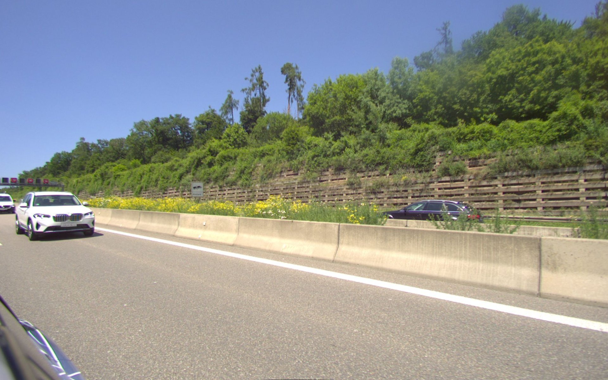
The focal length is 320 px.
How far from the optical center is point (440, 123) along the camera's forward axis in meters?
34.0

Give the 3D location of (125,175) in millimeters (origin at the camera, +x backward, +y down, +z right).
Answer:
(-77903, -3310, -42897)

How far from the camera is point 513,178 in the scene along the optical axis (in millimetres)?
24051

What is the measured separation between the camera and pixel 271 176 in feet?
140

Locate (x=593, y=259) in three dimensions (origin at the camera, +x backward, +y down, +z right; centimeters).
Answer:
(-417, 91, 388)

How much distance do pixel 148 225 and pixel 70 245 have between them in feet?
11.5

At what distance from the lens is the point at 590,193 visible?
68.9 ft

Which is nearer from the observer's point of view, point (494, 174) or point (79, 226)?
point (79, 226)

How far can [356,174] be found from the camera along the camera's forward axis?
33592 millimetres

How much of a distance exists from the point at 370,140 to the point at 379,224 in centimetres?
2900

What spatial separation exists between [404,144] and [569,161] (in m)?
12.7

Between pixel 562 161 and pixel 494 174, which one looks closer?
pixel 562 161

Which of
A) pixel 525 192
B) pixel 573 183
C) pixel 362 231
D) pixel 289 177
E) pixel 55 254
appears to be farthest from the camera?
pixel 289 177

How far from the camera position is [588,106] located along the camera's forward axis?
2239 centimetres

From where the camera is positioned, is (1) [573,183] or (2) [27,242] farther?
(1) [573,183]

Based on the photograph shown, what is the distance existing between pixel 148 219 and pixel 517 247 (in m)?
12.7

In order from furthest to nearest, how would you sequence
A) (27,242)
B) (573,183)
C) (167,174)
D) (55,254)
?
(167,174) → (573,183) → (27,242) → (55,254)

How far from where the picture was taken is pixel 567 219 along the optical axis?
61.3 ft

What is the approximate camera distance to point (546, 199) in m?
22.5

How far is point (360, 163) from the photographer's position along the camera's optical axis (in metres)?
33.6

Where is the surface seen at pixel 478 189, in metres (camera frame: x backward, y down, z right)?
(-25.46, 0.02, 14.47)

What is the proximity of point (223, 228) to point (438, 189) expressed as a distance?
23.2 meters

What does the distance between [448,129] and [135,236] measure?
33.8 m
